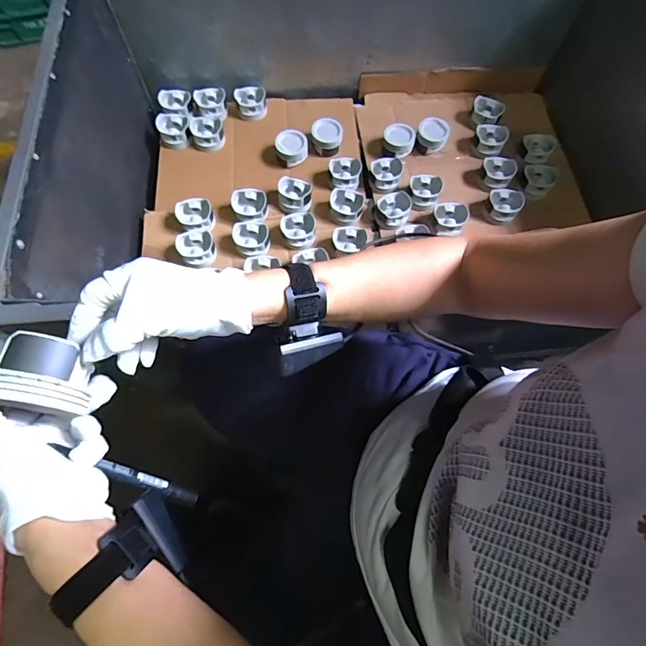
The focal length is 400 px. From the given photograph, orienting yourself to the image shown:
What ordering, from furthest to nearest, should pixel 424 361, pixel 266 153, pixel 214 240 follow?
pixel 266 153 > pixel 214 240 > pixel 424 361

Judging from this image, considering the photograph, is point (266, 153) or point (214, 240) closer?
point (214, 240)

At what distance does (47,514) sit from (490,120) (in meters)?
1.131

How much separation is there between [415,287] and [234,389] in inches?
10.88

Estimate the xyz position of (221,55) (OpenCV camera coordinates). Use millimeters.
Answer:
(-243, -639, 956)

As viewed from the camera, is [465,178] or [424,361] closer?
[424,361]

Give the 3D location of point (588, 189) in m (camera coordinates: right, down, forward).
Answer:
(0.664, -0.333, 1.003)

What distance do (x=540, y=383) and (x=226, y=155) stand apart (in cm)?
90.8

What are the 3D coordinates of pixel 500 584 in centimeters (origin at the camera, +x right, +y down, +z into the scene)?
(10.1, 14.8, 22.7)

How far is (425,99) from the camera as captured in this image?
1.069 meters

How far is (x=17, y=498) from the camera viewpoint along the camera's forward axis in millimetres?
263

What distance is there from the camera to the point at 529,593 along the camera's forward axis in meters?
0.214

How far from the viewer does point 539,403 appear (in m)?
0.256

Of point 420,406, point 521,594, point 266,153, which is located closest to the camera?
point 521,594

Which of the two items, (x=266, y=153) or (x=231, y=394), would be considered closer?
(x=231, y=394)

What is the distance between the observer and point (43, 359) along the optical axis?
303mm

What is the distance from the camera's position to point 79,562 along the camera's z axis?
10.39 inches

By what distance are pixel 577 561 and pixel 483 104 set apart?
108.3cm

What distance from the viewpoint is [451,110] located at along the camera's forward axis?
1082 millimetres

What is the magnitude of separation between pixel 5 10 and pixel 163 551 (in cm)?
191.2

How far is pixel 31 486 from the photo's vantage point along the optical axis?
275 millimetres

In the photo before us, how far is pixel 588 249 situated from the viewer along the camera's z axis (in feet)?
0.895

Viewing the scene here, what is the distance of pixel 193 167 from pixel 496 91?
0.831m
